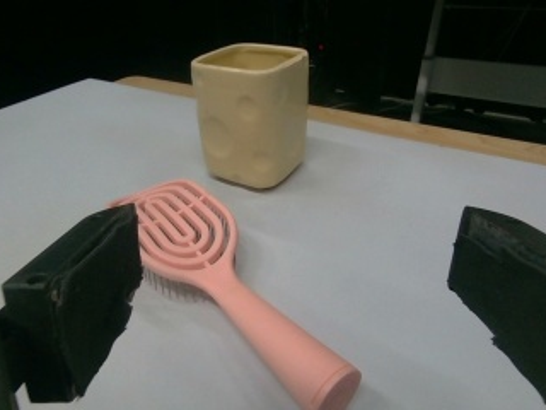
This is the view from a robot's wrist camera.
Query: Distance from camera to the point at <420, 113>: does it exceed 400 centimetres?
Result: No.
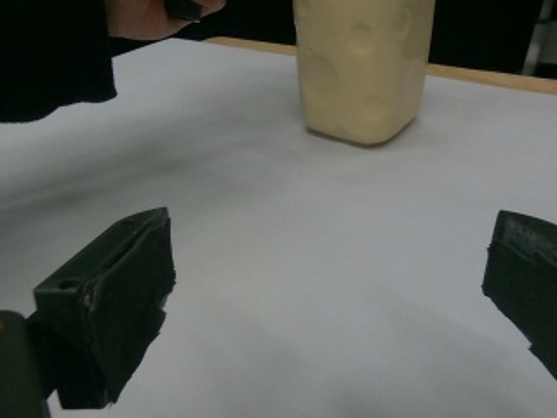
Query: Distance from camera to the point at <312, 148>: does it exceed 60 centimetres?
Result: No.
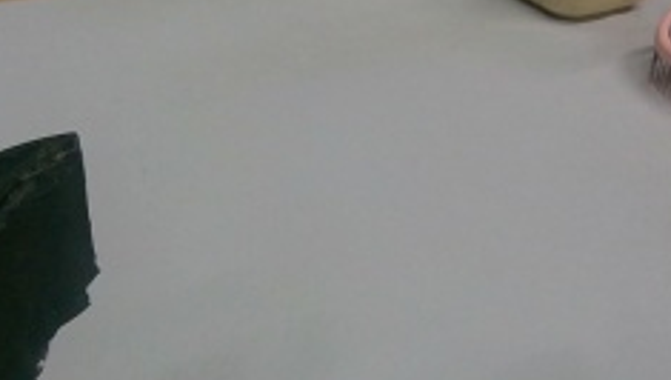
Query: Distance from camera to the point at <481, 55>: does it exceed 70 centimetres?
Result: No.
